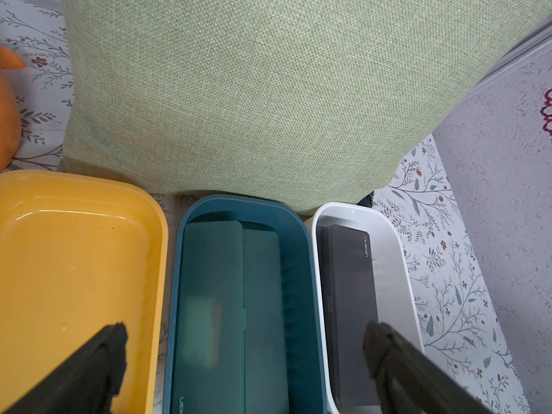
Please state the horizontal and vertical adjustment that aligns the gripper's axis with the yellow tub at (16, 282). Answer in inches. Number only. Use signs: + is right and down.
[-8.7, 3.8]
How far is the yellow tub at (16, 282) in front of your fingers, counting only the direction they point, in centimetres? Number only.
12.1
